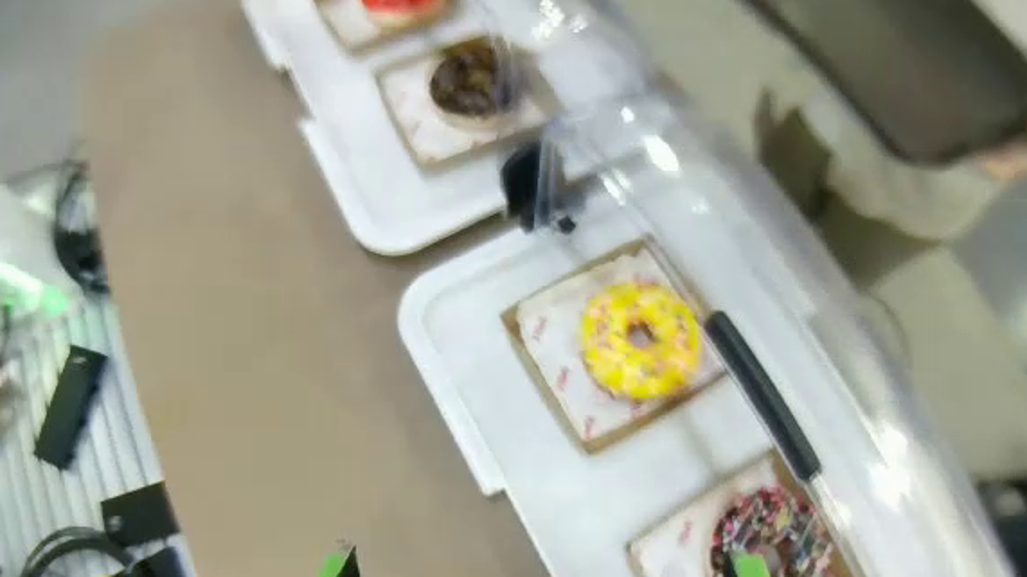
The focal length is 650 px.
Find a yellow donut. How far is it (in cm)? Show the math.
Location: (641, 328)
Edges: (641, 284), (641, 398)
Size in pixels = 398 − 284 = 114 px
Actual size ≈ 8.9 cm
Distance = focal length × actual size ÷ size in pixels = 650 × 8.9 ÷ 114 = 50.7 cm
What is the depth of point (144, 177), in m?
0.591
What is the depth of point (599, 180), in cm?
54.7
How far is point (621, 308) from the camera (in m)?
0.493
